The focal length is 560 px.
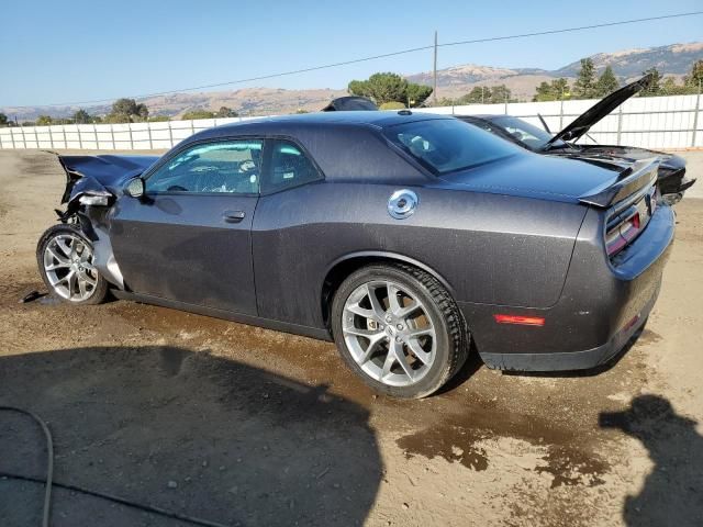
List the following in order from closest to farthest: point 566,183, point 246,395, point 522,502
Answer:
point 522,502 < point 566,183 < point 246,395

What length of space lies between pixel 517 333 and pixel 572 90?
54.9 m

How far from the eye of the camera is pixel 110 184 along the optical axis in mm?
4602

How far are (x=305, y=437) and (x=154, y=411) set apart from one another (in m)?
0.95

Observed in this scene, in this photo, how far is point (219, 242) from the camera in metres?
3.60

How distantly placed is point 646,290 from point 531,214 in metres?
0.83

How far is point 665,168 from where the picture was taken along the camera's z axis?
21.5 ft

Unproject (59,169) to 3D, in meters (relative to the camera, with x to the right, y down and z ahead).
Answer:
(-10.24, -3.30, 19.81)

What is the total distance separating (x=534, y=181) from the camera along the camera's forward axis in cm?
286

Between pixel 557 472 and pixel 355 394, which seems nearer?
pixel 557 472

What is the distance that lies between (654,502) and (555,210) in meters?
1.26

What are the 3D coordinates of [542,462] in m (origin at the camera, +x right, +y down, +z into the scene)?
(0.87, 0.91, 2.56)

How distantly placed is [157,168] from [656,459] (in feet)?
11.7

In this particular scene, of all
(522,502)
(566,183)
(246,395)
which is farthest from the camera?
(246,395)

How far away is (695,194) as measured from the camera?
958 cm

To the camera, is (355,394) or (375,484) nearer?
(375,484)

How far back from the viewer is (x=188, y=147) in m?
3.94

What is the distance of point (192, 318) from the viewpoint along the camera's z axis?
4605mm

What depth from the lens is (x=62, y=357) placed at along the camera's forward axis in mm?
3953

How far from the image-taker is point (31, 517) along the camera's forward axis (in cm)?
234

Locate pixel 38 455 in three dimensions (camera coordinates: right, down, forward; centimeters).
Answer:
(-154, 95, 279)

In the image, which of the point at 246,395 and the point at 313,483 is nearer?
the point at 313,483

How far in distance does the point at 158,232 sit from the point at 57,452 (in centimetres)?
164
